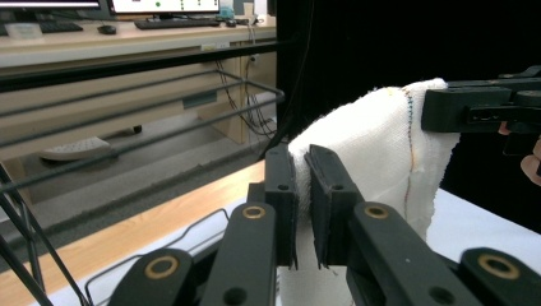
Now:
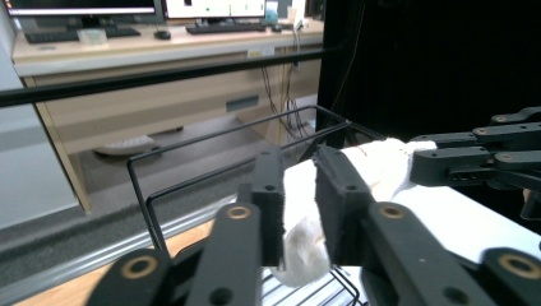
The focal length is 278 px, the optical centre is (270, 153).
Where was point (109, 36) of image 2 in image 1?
[45, 31]
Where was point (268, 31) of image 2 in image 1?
[222, 26]
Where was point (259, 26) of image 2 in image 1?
[213, 21]
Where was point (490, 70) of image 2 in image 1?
[432, 57]
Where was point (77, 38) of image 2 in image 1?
[6, 33]
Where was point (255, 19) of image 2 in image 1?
[210, 15]
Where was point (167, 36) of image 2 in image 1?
[113, 31]
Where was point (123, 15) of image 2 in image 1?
[62, 10]
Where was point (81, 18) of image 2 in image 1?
[13, 12]
